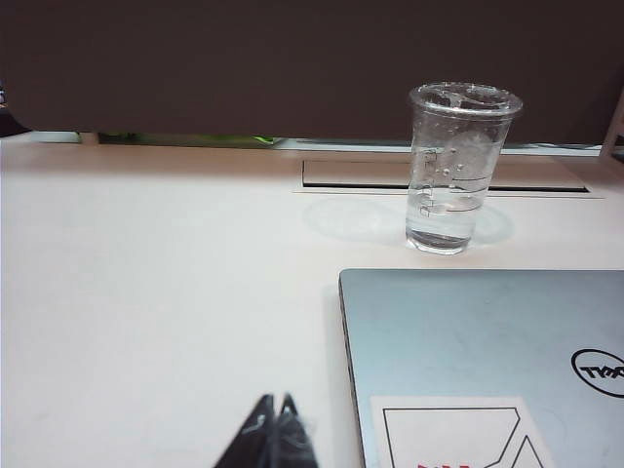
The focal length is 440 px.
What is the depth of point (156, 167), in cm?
60.3
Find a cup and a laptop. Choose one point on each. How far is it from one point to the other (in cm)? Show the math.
Cup: at (462, 119), depth ≈ 35.9 cm
Laptop: at (445, 341), depth ≈ 30.4 cm
Difference across the image ≈ 16.9 cm
Depth difference = 35.9 - 30.4 = 5.5 cm
Total distance = sqrt(difference across the image^2 + depth difference^2) = sqrt(16.9^2 + 5.5^2) = 17.8 cm
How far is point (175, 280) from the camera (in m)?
0.385
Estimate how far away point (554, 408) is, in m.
0.260
